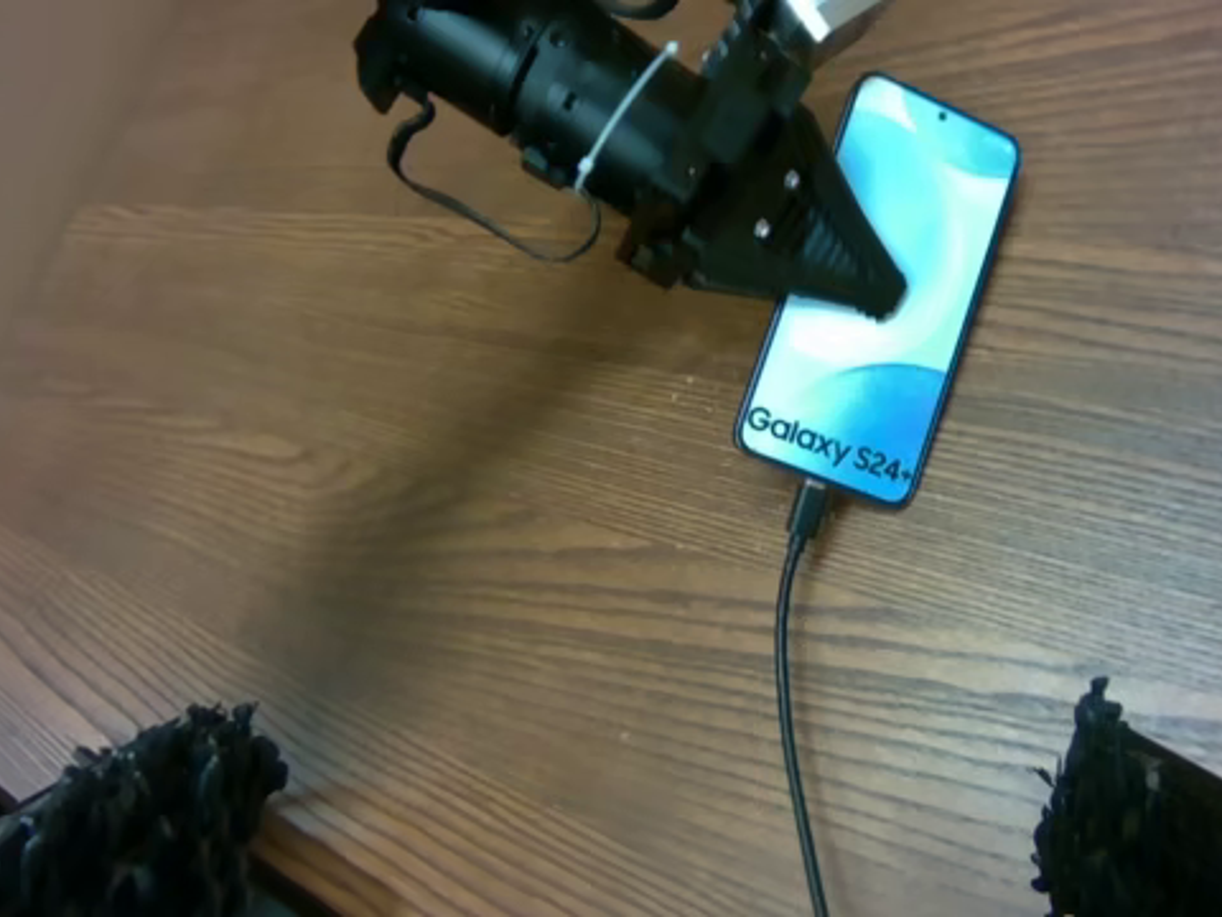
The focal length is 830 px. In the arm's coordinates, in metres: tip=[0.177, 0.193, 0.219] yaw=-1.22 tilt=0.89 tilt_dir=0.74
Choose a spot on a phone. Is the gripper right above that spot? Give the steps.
Phone: pixel (851, 380)
Going straight down, the gripper lands at: (945, 772)
Offset right in the image ≈ -0.016 m
Offset up in the image ≈ 0.142 m
Image right, in the arm's axes = (cos(yaw), sin(yaw)) = (cos(-1.22), sin(-1.22)) = (0.344, -0.939)
Image up, in the arm's axes = (-sin(yaw), cos(yaw)) = (0.939, 0.344)
Move = offset right × image right + offset up × image up = -0.016 × (0.344, -0.939) + 0.142 × (0.939, 0.344) = (0.128, 0.064) m
Goal = tip + move = (0.177, 0.193) + (0.128, 0.064) = (0.305, 0.257) m
Distance to move = √(0.128² + 0.064²) = 0.143 m
Lined up (within 0.02 m)? 0.143 ≥ 0.02, so no
